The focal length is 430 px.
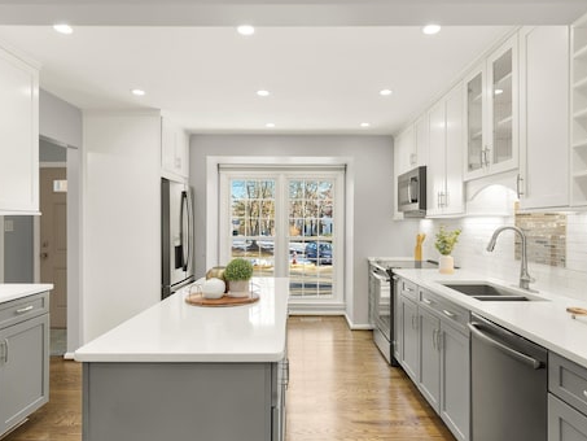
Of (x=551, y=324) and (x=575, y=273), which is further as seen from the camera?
(x=575, y=273)

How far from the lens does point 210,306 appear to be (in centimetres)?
229

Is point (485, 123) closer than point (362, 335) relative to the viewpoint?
Yes

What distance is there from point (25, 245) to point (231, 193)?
2.68m

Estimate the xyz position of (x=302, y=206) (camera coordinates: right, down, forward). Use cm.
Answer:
(13, -19, 620)

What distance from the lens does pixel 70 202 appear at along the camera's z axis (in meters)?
4.34

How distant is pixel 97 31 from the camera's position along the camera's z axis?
2.57 metres

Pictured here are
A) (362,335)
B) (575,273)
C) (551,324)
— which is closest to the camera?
(551,324)

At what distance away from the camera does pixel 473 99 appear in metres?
3.14

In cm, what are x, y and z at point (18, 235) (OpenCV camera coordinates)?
(-341, 19, 538)

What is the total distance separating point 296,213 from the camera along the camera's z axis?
6.20 metres

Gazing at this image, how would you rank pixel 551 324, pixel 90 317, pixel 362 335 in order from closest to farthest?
pixel 551 324
pixel 90 317
pixel 362 335

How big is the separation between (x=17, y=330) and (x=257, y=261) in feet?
12.0

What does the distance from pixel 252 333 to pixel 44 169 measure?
484 cm

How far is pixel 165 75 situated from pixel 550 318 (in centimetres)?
300

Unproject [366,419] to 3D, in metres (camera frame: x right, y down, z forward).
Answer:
(0.50, 1.37, 2.98)

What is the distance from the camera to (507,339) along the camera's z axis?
190 cm

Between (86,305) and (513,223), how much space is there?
397 cm

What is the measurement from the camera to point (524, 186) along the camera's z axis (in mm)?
2391

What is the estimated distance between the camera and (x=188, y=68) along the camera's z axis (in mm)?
3165

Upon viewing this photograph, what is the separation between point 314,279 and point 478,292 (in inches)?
127

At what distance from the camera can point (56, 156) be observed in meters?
5.42
